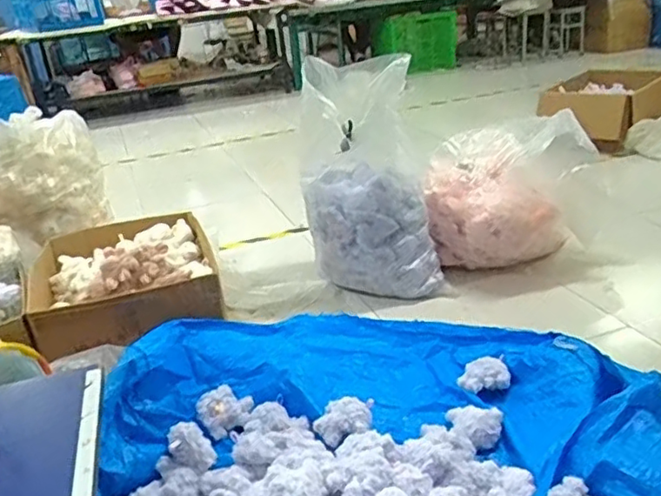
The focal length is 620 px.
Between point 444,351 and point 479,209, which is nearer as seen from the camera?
point 444,351

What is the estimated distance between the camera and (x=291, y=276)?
2.003 meters

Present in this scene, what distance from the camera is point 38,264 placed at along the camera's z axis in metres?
1.852

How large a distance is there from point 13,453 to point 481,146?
1685 mm

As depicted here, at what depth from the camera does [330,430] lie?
1.361 meters

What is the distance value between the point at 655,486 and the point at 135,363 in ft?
3.490

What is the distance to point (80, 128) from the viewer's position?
209.2cm

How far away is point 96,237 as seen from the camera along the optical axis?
1.906m

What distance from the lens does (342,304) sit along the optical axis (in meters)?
1.964

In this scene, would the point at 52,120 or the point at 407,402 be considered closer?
the point at 407,402

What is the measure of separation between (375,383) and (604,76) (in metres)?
1.866

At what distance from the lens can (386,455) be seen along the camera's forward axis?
3.977 feet

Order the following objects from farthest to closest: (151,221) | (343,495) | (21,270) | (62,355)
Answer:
(151,221)
(21,270)
(62,355)
(343,495)

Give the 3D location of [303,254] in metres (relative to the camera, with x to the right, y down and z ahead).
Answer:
(-0.101, 0.024, 2.280)

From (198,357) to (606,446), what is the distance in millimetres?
937

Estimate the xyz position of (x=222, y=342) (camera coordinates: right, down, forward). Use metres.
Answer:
(-0.272, 0.237, 1.549)

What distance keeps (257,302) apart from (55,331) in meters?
0.622

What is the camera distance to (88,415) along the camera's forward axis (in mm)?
725

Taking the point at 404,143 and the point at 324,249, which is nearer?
the point at 404,143

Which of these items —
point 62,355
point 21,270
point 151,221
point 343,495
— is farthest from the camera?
point 151,221

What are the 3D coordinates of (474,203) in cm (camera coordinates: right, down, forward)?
(42.4, -13.2, 181.7)

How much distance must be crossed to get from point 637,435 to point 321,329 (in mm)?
786

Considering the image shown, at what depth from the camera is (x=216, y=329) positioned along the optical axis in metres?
1.576
